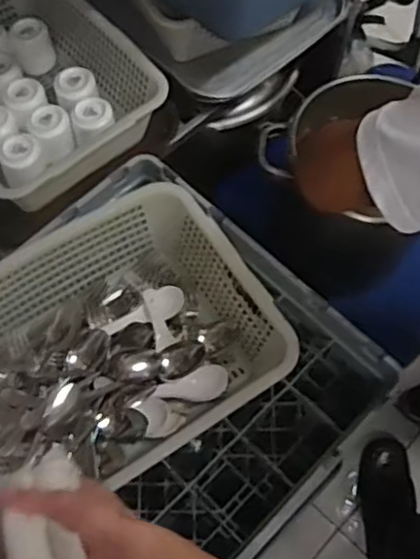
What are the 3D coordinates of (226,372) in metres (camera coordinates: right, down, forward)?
(0.020, 0.116, 0.830)

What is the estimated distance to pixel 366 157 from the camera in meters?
0.573

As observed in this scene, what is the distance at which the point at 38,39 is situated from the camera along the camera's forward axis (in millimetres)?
1074

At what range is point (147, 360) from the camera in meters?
0.858

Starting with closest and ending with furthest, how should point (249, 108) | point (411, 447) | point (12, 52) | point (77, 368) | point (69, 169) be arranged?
point (77, 368), point (69, 169), point (12, 52), point (249, 108), point (411, 447)

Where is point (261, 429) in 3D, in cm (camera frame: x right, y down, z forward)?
(7.2, 21.1, 93.8)

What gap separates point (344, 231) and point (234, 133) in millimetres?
338

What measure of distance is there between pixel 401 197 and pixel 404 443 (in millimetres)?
1085

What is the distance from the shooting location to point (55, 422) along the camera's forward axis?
0.699 m

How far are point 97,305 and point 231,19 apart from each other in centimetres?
50.9

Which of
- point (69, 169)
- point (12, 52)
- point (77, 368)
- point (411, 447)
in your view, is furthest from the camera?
point (411, 447)

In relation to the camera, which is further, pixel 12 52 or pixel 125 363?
pixel 12 52

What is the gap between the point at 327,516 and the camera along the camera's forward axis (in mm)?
1438

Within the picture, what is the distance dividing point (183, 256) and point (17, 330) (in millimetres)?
240

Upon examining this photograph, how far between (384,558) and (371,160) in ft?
3.740

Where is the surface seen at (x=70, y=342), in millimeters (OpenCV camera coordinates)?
(-175, 79, 833)

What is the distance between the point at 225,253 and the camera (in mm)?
824

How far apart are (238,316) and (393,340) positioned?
43.2cm

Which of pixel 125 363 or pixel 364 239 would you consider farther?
pixel 364 239

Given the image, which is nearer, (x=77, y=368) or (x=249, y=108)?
(x=77, y=368)

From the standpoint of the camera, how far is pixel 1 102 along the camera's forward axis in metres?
1.041

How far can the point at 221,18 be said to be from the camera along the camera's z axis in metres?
1.052

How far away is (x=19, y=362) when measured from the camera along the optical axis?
842 mm
